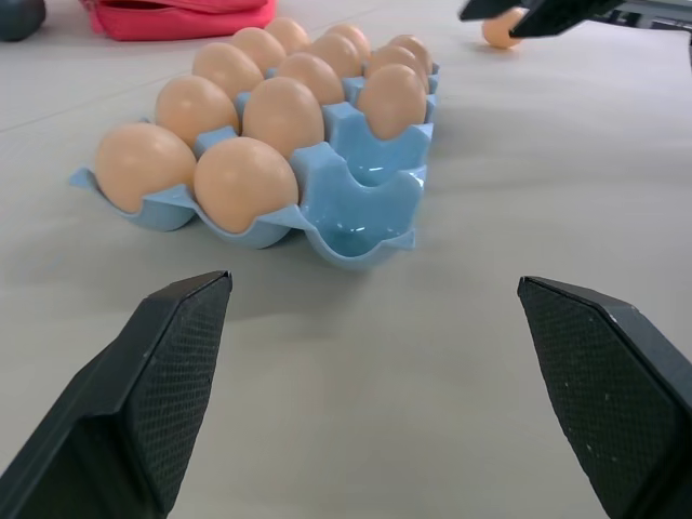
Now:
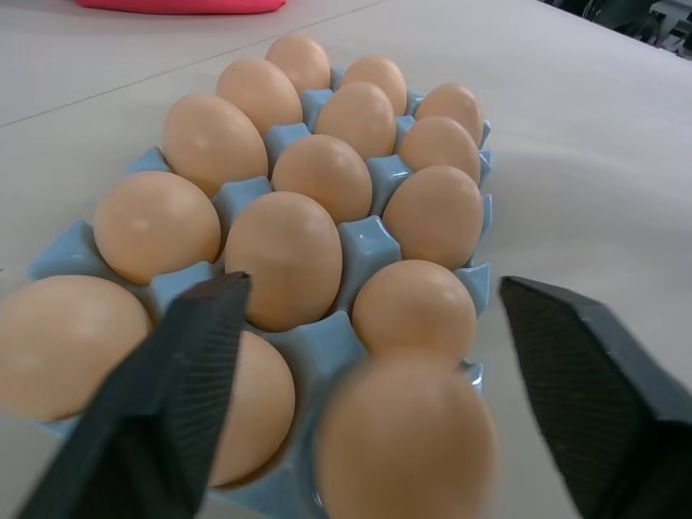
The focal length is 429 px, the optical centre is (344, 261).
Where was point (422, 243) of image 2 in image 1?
[383, 116]
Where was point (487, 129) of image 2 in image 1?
[436, 66]
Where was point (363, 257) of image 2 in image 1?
[340, 121]
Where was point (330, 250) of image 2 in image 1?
[314, 110]
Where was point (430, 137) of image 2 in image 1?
[386, 60]
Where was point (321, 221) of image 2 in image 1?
[306, 92]
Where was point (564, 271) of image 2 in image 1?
[510, 156]
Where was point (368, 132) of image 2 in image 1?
[340, 65]
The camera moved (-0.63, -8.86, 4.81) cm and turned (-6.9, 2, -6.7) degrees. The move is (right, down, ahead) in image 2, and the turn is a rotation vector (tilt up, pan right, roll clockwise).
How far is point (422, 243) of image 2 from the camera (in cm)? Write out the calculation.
Same point in image 1: (383, 116)
Lens distortion: small
Without the rotation = (383, 116) rotated by (6.9, -2, 6.7) degrees = (390, 61)
Disparity in y = 61 - 243 = -182 px
Pixels from centre = 61 - 261 = -200 px
Depth = (focal length * move down - pixels from centre * move ahead) / disparity = (429 * (-8.86) - (-200) * 4.81) / (-182) = (-3800.94 - (-962)) / (-182) = -2838.94 / (-182) = 15.6 cm
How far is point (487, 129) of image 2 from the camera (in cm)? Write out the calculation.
Same point in image 1: (436, 66)
Lens distortion: small
Without the rotation = (436, 66) rotated by (6.9, -2, 6.7) degrees = (452, 14)
Disparity in y = 14 - 129 = -115 px
Pixels from centre = 14 - 261 = -247 px
Depth = (focal length * move down - pixels from centre * move ahead) / disparity = (429 * (-8.86) - (-247) * 4.81) / (-115) = (-3800.94 - (-1188.07)) / (-115) = -2612.87 / (-115) = 22.7 cm
